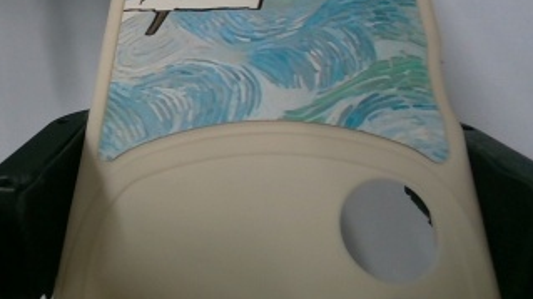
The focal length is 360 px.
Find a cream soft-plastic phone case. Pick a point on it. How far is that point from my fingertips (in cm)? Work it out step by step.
Where the fingertips would meet: at (248, 121), depth ≈ 11.2 cm
Cream soft-plastic phone case: at (271, 106), depth ≈ 6.9 cm
Forward = object depth − fingertip depth = 6.9 − 11.2 = -4.3 cm
Right of the fingertips ≈ 0.1 cm
Down from the fingertips ≈ -0.5 cm
Distance = √(forward² + right² + down²) = √((-4.3)² + 0.1² + (-0.5)²) = 4.3 cm
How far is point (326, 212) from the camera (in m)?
0.062
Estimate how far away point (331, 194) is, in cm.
6.3
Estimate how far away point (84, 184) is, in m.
0.068
